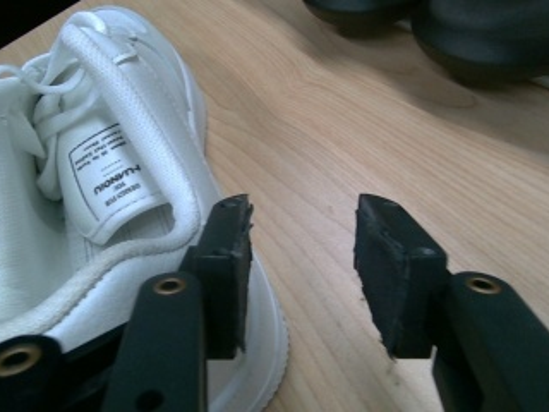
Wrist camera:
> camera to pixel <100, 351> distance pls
Around 6.4 cm.
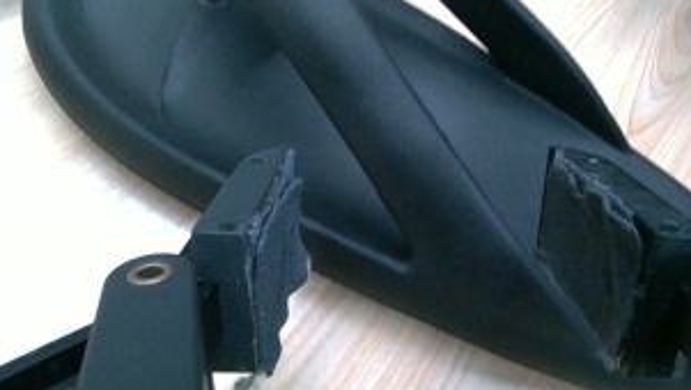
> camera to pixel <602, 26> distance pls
Around 25.0 cm.
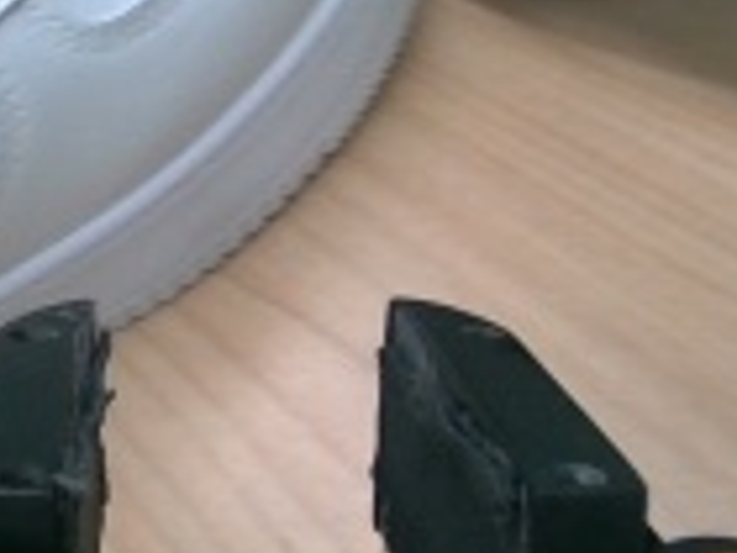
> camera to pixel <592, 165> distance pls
Around 22.2 cm.
